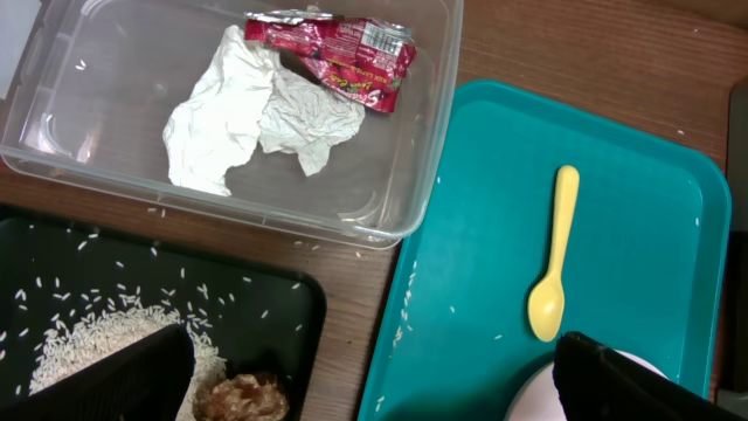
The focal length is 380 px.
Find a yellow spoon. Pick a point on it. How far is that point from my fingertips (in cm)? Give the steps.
Where the fingertips would meet: at (371, 346), depth ≈ 9.5 cm
Yellow spoon: at (546, 296), depth ≈ 33.0 cm
Forward = object depth − fingertip depth = 33.0 − 9.5 = 23.5 cm
Right of the fingertips ≈ 15.0 cm
Down from the fingertips ≈ 4.0 cm
Straight-line distance = √(forward² + right² + down²) = √(23.5² + 15.0² + 4.0²) = 28.2 cm
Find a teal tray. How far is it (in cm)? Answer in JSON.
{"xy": [648, 241], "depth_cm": 36.5}
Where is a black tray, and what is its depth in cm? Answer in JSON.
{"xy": [261, 344], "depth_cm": 30.2}
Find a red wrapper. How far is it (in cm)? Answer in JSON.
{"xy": [357, 52], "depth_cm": 31.6}
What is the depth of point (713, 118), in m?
0.400
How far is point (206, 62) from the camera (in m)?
0.322
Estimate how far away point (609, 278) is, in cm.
35.4
